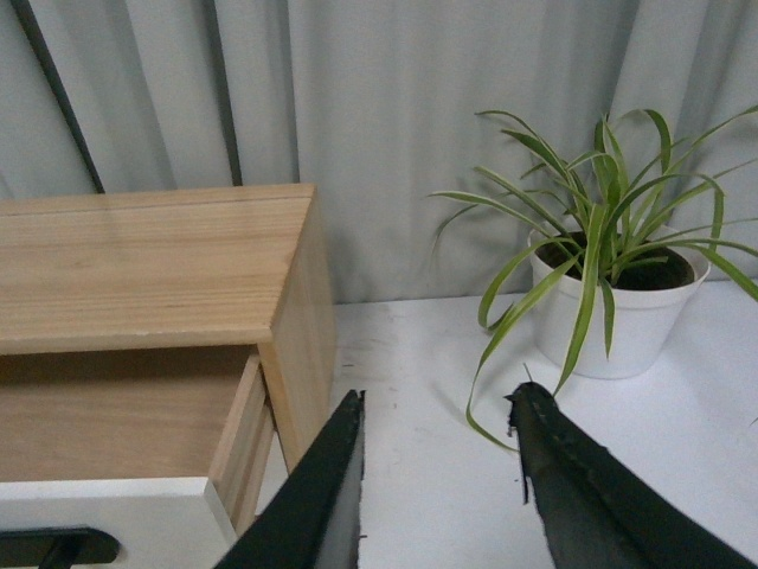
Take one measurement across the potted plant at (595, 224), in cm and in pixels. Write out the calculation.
Actual size ~ 28.1 cm
Edges: (594, 126), (599, 375)
Apparent size = sqrt((599 - 594)**2 + (375 - 126)**2) = 249 px
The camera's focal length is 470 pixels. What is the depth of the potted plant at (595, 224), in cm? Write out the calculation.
Distance from the camera = focal length * actual size / apparent size = 470 * 28.1 / 249 = 53.0 cm
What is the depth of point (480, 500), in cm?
40.6
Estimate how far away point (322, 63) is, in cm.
47.7
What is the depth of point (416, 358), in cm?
56.8
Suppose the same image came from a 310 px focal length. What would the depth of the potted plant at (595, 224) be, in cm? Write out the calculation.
Distance from the camera = focal length * actual size / apparent size = 310 * 28.1 / 249 = 35.0 cm
